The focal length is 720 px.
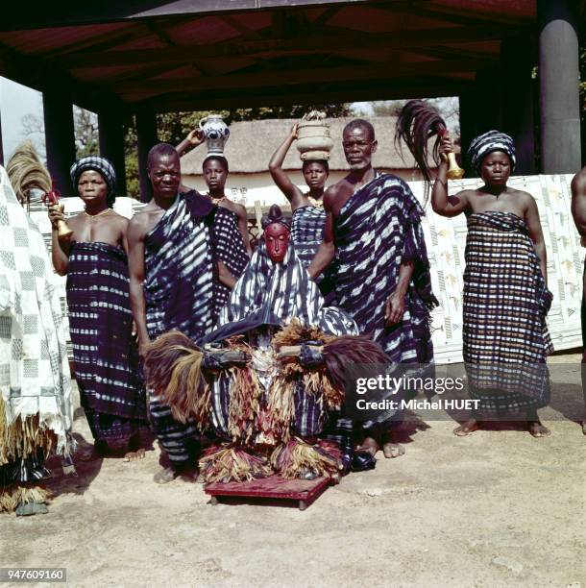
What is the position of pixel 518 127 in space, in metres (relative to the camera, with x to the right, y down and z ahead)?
(3.34, -2.47, 10.63)

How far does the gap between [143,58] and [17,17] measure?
2.45 m

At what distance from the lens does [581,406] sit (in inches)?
229

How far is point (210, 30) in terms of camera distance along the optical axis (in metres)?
10.9

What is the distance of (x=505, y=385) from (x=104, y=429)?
2.83 metres

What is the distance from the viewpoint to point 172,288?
465 centimetres

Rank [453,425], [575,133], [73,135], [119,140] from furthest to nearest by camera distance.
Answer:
1. [119,140]
2. [73,135]
3. [575,133]
4. [453,425]

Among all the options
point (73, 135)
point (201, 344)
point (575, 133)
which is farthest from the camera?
point (73, 135)

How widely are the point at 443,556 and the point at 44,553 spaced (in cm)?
189

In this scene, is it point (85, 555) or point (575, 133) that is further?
point (575, 133)

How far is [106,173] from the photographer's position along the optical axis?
4.94m

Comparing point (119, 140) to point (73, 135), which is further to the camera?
point (119, 140)

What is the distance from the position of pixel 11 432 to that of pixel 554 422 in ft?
12.5

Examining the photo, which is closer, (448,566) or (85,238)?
(448,566)

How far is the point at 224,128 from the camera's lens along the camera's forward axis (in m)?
5.66

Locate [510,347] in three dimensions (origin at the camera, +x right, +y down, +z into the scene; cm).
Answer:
(153, 37, 503)

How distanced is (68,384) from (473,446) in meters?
2.71

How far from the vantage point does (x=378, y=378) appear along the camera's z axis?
14.2 ft

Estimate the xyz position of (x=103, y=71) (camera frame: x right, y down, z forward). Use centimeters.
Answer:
(-314, -368, 1188)

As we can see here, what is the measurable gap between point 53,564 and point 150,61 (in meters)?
8.64

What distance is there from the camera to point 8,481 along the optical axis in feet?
13.3

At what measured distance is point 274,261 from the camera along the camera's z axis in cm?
427

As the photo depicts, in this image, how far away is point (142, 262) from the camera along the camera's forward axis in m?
4.70
